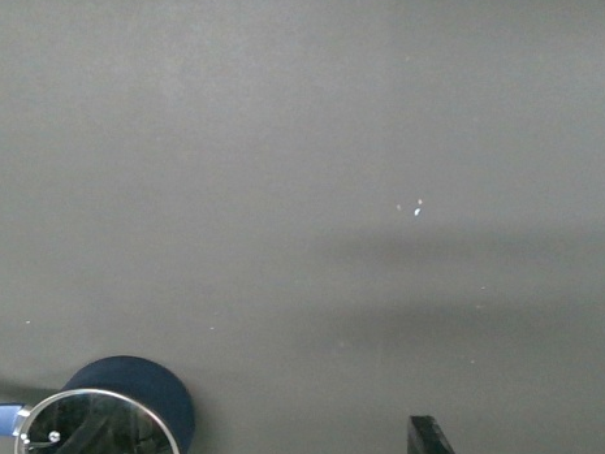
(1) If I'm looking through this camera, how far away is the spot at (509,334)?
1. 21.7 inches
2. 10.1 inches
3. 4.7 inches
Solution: 1. 21.7 inches
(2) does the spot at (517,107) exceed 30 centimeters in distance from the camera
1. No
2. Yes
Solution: 2. Yes
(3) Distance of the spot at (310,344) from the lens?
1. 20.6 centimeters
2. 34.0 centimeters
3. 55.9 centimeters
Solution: 3. 55.9 centimeters
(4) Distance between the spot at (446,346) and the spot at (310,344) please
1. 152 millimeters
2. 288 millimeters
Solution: 1. 152 millimeters
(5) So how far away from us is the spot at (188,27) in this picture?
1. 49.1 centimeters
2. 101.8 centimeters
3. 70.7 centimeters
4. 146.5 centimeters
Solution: 1. 49.1 centimeters
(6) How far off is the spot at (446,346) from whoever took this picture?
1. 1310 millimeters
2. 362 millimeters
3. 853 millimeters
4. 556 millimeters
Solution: 4. 556 millimeters
